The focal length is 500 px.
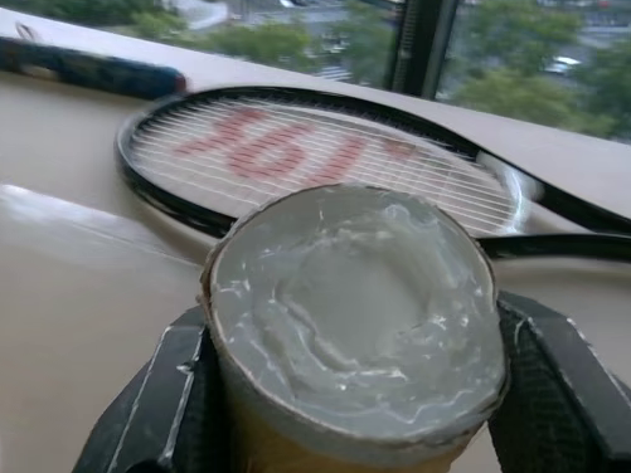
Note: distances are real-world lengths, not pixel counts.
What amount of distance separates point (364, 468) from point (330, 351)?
1.7 cm

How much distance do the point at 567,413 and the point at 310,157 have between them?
14.57 inches

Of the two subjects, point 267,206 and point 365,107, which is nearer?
point 267,206

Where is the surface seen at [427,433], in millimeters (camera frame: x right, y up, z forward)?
(15, -26, 65)

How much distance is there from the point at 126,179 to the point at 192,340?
1.066 feet

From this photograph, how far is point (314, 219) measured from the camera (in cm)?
9.0

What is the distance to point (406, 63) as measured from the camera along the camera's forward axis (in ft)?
3.41

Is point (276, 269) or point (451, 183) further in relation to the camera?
point (451, 183)

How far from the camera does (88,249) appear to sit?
0.31m

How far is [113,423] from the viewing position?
61 mm

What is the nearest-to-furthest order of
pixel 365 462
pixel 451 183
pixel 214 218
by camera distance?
pixel 365 462, pixel 214 218, pixel 451 183

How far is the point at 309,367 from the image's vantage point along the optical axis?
7.0cm

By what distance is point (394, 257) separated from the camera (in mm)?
86

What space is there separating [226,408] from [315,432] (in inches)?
0.70

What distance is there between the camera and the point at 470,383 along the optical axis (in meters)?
0.07

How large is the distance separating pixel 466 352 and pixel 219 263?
0.135 ft

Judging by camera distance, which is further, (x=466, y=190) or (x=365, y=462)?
(x=466, y=190)

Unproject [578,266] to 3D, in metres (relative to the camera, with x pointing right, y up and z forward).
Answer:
(0.169, -0.019, 0.318)

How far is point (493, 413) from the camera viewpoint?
0.230 ft

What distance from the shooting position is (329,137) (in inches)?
17.54

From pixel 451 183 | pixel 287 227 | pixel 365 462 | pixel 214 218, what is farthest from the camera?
pixel 451 183

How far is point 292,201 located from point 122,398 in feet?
0.14

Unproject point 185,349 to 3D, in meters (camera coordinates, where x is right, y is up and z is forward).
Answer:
(-0.019, -0.017, 0.072)
